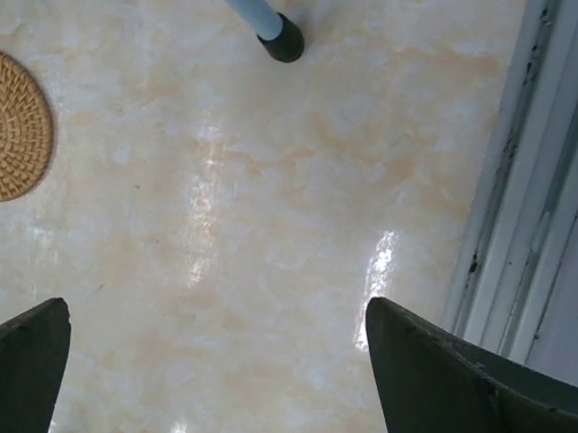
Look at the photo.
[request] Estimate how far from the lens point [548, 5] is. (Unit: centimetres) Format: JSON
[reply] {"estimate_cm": 26.1}
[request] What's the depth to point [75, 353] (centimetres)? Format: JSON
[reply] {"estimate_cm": 33.8}
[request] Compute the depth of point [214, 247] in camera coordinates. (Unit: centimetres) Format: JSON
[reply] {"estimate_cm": 30.8}
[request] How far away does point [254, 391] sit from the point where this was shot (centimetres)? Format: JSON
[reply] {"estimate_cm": 32.3}
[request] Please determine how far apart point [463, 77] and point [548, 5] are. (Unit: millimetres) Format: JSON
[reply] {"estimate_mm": 48}
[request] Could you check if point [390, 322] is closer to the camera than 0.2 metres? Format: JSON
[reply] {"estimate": true}
